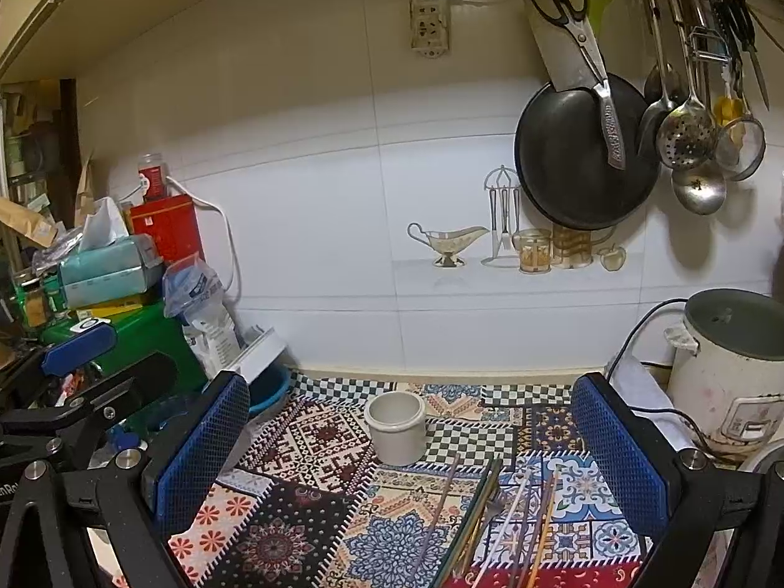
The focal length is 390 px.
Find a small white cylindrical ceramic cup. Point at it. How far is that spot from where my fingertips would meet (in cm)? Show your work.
Where the fingertips would meet: pixel (410, 375), depth ≈ 12.9 cm
Small white cylindrical ceramic cup: pixel (397, 428), depth ≈ 49.9 cm
Forward = object depth − fingertip depth = 49.9 − 12.9 = 37.0 cm
Right of the fingertips ≈ -1.5 cm
Down from the fingertips ≈ 18.3 cm
Total distance = √(forward² + right² + down²) = √(37.0² + (-1.5)² + 18.3²) = 41.3 cm
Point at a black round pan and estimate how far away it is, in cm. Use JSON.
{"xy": [581, 156], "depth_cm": 46.7}
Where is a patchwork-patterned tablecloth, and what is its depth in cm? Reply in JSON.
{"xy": [294, 543], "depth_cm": 39.3}
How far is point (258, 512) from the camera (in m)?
0.443
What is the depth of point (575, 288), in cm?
60.3
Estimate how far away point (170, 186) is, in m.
0.697
